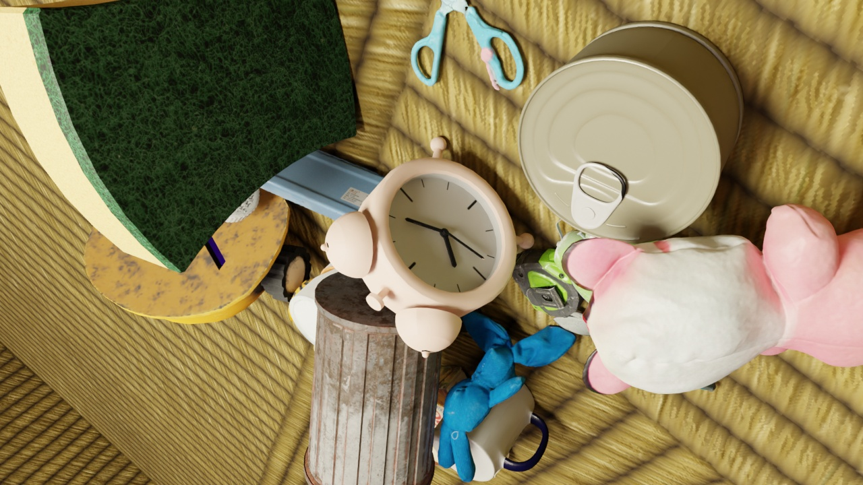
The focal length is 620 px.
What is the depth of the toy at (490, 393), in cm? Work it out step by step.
Opposite edges: (566, 330), (459, 478)
Actual span ≈ 17.7 cm
Span in pixels = √((566 - 459)² + (478 - 330)²) = 183 px
Depth = focal length · actual span / span in pixels = 620 · 17.7 / 183 = 60.0 cm
